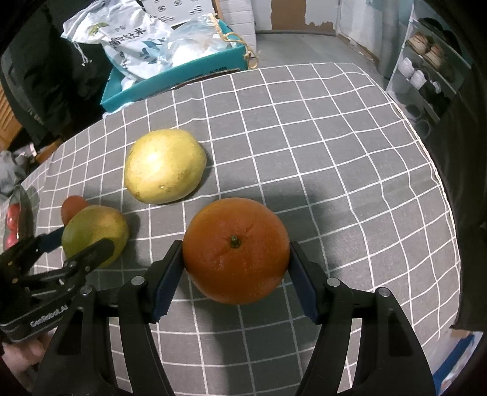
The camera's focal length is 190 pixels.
The real-world width of the orange at (236, 244) is close to 5.9 cm.
The actual distance between the orange at (236, 244) and the teal bin at (230, 59) is close to 39.1 cm.
